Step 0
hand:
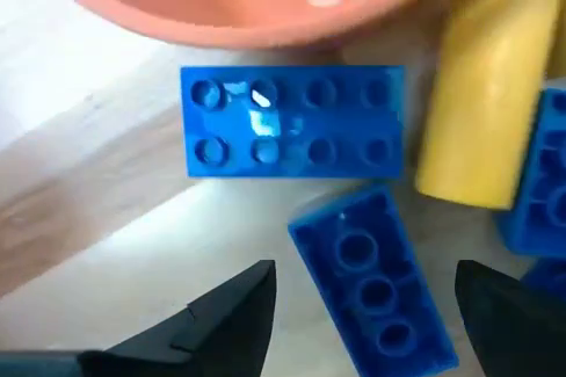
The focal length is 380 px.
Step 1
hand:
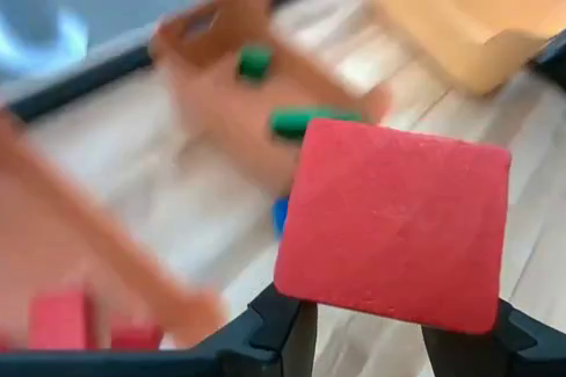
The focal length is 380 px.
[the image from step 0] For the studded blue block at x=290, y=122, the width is 0.03 metres.
